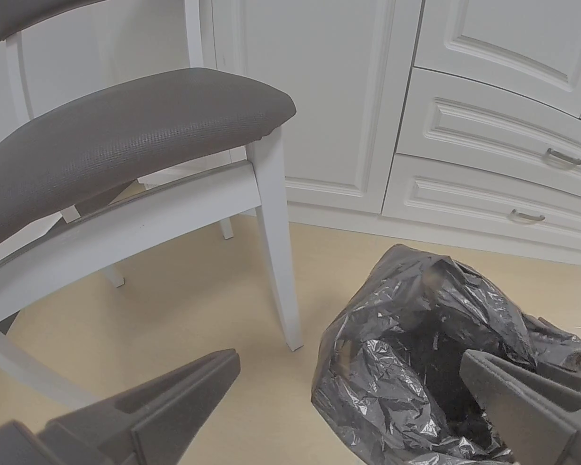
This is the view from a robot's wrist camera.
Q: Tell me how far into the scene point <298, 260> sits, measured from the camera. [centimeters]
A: Approx. 63.3 cm.
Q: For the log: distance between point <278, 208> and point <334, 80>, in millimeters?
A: Approx. 348 mm.
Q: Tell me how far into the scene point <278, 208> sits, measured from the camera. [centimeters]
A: Approx. 23.3 cm.
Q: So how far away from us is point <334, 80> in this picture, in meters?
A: Approx. 0.427 m.
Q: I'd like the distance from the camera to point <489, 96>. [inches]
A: Approx. 12.9 in.
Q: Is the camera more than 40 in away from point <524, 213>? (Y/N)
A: N.
